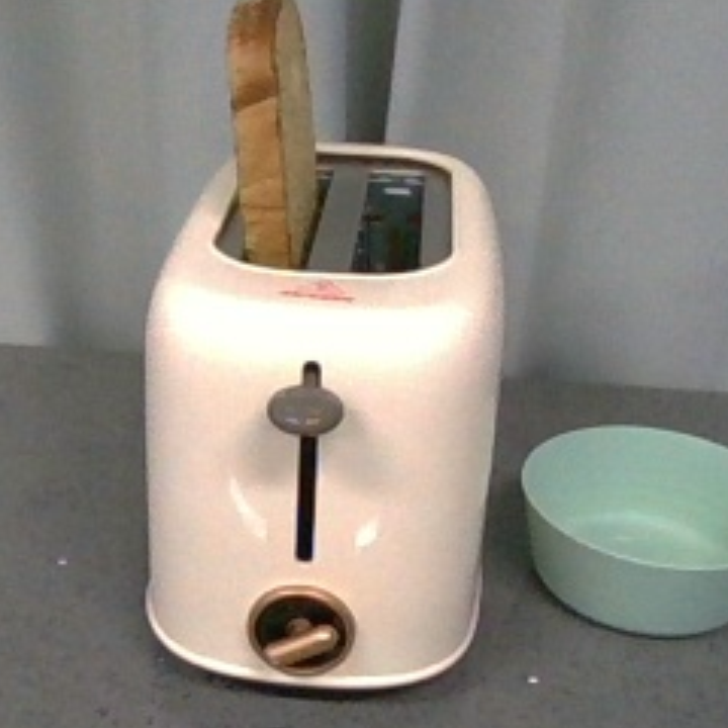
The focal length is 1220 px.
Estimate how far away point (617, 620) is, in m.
0.512
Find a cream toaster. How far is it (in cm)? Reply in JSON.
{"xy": [323, 392], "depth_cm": 38.1}
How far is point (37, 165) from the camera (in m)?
0.706
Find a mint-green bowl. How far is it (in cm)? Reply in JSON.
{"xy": [659, 529], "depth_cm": 58.8}
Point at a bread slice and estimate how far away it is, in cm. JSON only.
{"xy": [268, 68], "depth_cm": 42.2}
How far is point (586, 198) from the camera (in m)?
0.688
